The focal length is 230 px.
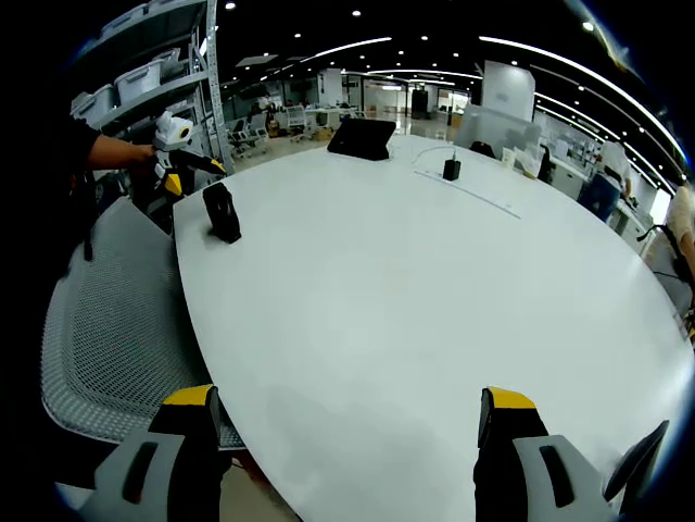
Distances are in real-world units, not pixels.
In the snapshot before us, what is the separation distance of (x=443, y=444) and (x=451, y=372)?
6.8 cm

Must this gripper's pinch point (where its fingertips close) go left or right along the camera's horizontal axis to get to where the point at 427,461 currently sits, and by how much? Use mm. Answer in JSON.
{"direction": "right", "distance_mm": 57}

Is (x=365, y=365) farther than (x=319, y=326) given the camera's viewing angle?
No

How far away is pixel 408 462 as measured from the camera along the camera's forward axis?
12.9 centimetres

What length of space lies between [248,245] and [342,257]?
0.487 feet

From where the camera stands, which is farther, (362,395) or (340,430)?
(362,395)

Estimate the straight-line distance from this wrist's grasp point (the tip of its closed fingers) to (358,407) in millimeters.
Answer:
61

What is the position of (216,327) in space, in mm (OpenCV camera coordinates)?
(-147, 58, 220)

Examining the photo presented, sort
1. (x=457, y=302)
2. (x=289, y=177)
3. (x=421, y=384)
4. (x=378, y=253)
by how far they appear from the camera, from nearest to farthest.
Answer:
1. (x=421, y=384)
2. (x=457, y=302)
3. (x=378, y=253)
4. (x=289, y=177)

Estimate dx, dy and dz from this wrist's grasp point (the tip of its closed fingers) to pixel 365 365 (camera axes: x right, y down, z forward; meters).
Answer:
(0.010, 0.018, 0.067)

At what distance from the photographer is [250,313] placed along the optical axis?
0.770 ft

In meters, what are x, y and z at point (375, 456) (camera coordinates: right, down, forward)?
(0.020, 0.138, 0.136)

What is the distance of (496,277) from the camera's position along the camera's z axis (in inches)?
10.51

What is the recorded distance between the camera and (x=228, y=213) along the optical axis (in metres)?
0.326

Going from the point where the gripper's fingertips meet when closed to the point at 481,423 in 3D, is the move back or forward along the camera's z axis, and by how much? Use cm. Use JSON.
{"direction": "back", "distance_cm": 4.6}

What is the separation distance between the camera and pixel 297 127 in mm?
3580

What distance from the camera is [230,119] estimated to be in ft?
12.007

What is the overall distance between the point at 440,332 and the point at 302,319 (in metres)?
0.141

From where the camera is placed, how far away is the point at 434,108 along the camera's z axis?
4075 mm

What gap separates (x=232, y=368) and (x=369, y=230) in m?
0.262

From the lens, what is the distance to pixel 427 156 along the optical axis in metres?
0.670

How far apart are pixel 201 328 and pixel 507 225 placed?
20.54 inches

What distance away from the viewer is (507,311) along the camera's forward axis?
227 mm

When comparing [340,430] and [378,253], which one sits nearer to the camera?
[340,430]

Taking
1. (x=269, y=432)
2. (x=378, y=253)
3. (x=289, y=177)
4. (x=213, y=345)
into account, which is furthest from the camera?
(x=289, y=177)

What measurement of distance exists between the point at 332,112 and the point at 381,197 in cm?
448.4

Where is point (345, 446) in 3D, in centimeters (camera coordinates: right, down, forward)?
(-0.3, 13.2, 14.2)
